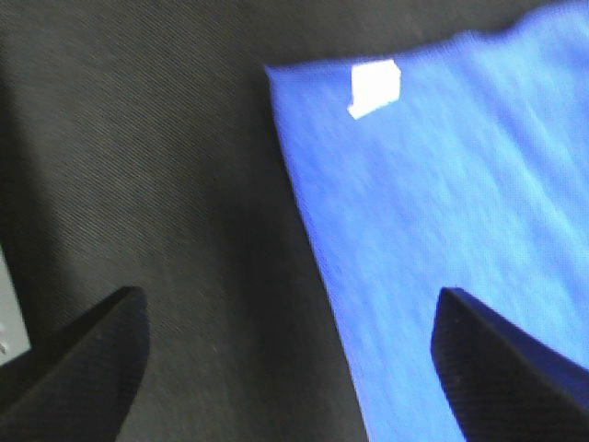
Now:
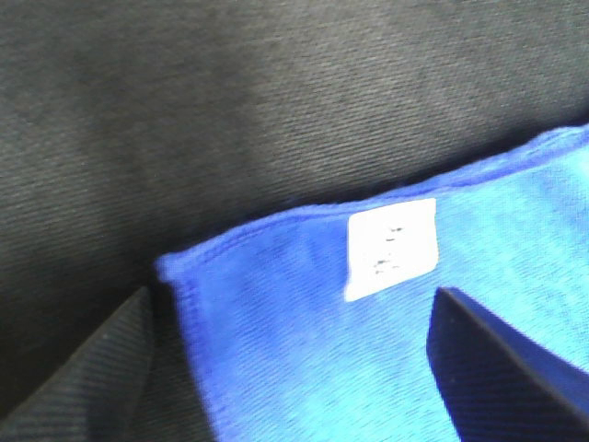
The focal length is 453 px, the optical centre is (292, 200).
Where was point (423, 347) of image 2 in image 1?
[390, 148]
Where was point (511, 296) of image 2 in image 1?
[444, 130]
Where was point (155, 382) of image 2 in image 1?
[258, 137]
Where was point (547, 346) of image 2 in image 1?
[463, 161]
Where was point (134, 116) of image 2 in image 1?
[261, 16]
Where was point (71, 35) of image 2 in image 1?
out of view
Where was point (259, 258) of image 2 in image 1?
[309, 87]
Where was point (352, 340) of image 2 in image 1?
[352, 137]
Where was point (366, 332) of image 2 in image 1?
[360, 135]
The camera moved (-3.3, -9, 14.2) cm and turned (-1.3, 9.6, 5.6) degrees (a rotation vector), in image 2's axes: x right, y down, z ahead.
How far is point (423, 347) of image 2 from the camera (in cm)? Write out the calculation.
In image 1: (390, 148)
Lens distortion: small
With the camera's turn undone = (390, 148) rotated by (1.3, -9.6, -5.6) degrees = (307, 133)
Disparity in y = 133 − 347 = -214 px
Pixels from centre = 133 − 200 = -67 px
Depth = (focal length × move down − pixels from centre × move ahead) / disparity = (453 × (-9) − (-67) × 14.2) / (-214) = (-4077 − (-951.4)) / (-214) = -3125.6 / (-214) = 14.6 cm
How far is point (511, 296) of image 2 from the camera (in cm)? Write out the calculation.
In image 1: (444, 130)
Lens distortion: small
With the camera's turn undone = (444, 130) rotated by (1.3, -9.6, -5.6) degrees = (356, 112)
Disparity in y = 112 − 296 = -184 px
Pixels from centre = 112 − 200 = -88 px
Depth = (focal length × move down − pixels from centre × move ahead) / disparity = (453 × (-9) − (-88) × 14.2) / (-184) = (-4077 − (-1249.6)) / (-184) = -2827.4 / (-184) = 15.4 cm
